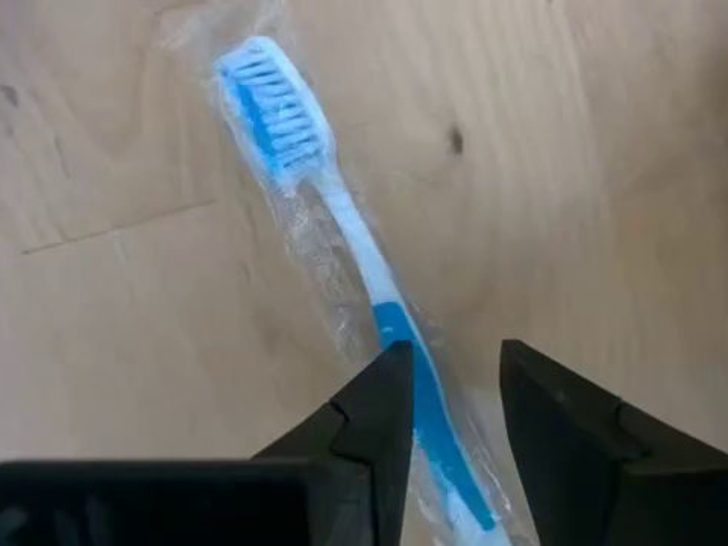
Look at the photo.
Quick one: depth of the blue toothbrush at <398, 329>? No need to be exact.

approx. 5 in

How far away from the viewer does the surface at <323, 116> sit? No need to be exact.

approx. 5 in

Say how far the surface at <319, 41> is from the blue toothbrush at <398, 329>. No need to be exact.

approx. 3 in

Could you estimate how far the surface at <328, 78> is from the camera? No need to be exact.

approx. 4 in

